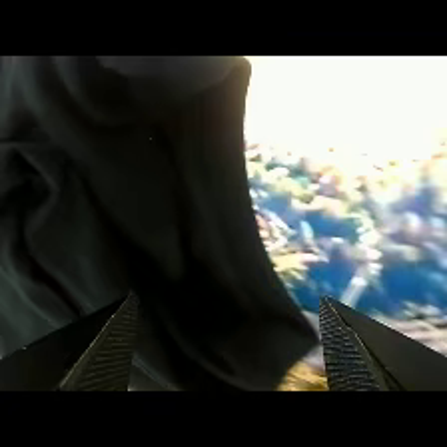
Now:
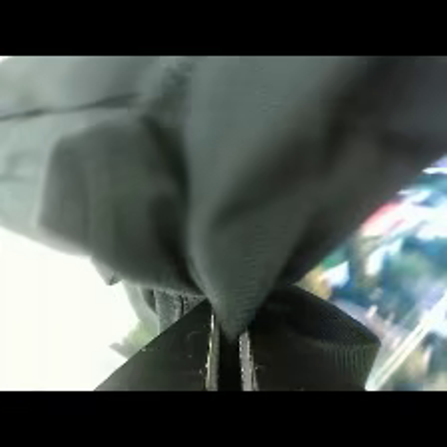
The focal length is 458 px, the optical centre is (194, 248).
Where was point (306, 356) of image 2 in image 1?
on the gripper
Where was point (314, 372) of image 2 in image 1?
on the gripper
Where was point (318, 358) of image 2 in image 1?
on the gripper
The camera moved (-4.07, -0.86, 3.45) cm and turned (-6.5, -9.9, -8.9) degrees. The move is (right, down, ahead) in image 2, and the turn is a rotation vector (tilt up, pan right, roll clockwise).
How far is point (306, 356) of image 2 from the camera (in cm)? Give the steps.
In image 1: it moves with the camera, so can't triangulate
Depth by eye: about 11.2 cm
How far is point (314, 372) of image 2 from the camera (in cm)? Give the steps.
In image 1: it moves with the camera, so can't triangulate
Depth by eye: about 10.3 cm
